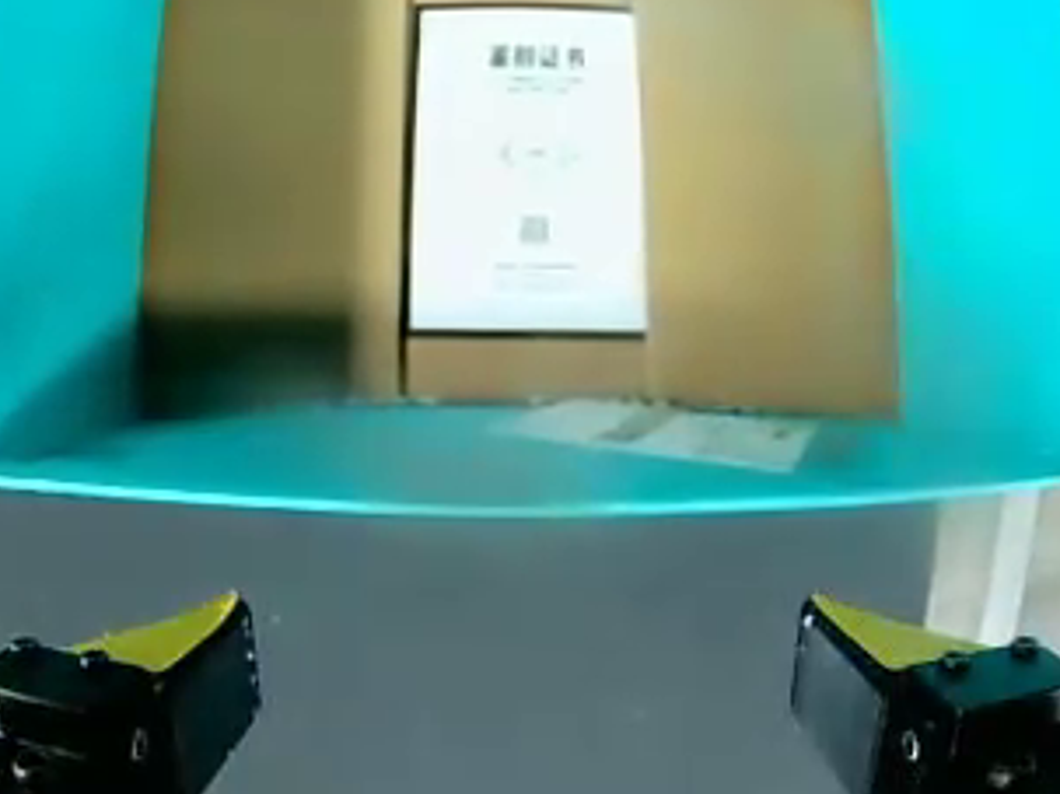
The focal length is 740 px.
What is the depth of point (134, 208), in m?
0.326
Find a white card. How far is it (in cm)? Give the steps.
Pixel: (523, 110)
Opposite edges: (413, 168), (640, 172)
Apparent size = sqrt((640 - 413)^2 + (172 - 168)^2) = 227 px
Actual size ≈ 10.9 cm
Distance = focal length * actual size / apparent size = 740 * 10.9 / 227 = 35.5 cm
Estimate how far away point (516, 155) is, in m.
0.344
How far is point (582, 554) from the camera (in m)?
0.350
